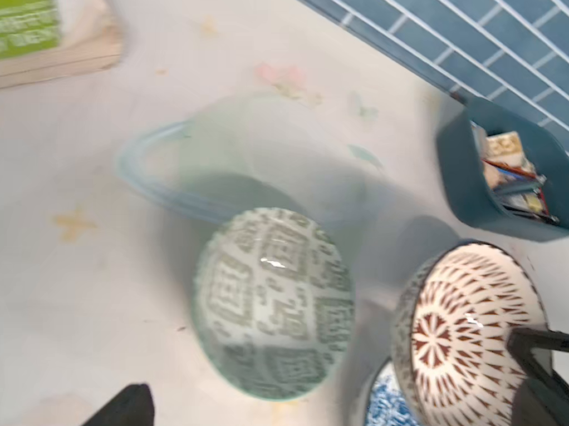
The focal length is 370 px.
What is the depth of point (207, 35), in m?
0.38
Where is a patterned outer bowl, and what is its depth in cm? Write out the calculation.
Location: (273, 290)
Opposite edges: (192, 304), (353, 304)
Span in the image = 353 - 192 = 161 px
Physical span: about 10.8 cm
Depth = focal length * physical span / span in the image = 370 * 10.8 / 161 = 24.8 cm
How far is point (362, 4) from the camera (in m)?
0.51
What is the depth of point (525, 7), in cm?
50.5
